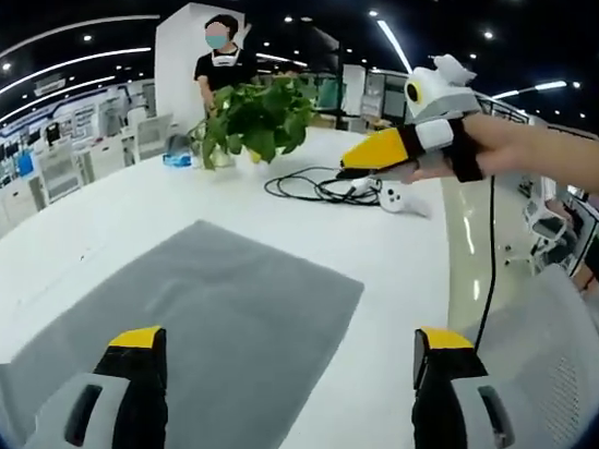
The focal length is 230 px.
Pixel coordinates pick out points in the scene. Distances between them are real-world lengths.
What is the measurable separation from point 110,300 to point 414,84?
1.588ft

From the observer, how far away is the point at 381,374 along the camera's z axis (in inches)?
7.75

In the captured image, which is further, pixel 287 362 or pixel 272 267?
pixel 272 267

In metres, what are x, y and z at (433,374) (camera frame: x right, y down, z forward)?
(0.045, 0.050, 0.055)

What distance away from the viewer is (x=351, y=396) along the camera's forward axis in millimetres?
178

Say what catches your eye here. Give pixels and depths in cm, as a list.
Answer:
- white worktop (395, 245): 40.1 cm
- grey towel (177, 327): 23.0 cm

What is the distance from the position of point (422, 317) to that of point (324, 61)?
1.896 metres

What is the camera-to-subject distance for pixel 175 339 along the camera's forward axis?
0.708ft

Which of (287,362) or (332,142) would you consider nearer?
(287,362)

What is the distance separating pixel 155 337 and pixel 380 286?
0.298 meters

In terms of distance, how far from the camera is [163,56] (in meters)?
2.377

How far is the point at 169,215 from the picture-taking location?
457 millimetres

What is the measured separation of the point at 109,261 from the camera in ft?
1.020

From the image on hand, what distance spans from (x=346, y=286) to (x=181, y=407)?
25.9 centimetres

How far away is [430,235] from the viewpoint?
43.3 centimetres

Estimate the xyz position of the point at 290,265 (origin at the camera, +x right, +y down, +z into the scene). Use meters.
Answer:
(-0.013, 0.062, 0.346)

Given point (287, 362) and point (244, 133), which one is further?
point (244, 133)

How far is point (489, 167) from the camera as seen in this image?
0.563ft
